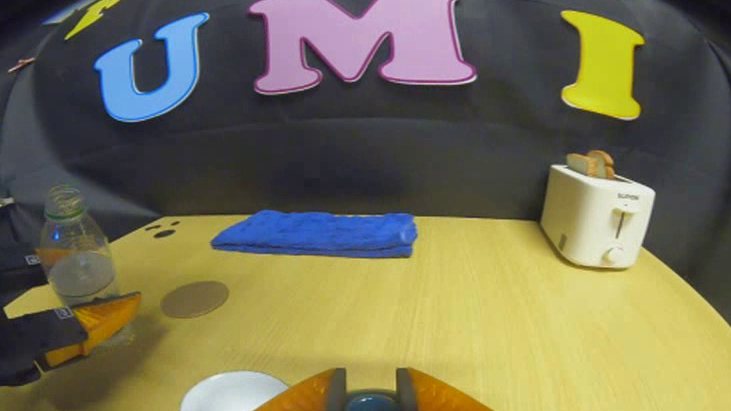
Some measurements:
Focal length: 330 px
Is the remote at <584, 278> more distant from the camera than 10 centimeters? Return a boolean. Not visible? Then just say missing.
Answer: missing
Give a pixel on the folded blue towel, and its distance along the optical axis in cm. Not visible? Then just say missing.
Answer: <318, 232>, 56 centimeters
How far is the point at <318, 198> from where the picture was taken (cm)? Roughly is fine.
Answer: 65
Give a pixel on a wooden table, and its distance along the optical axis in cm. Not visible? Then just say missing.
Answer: <528, 340>, 29 centimeters
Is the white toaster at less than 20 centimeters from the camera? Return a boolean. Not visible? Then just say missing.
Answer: false
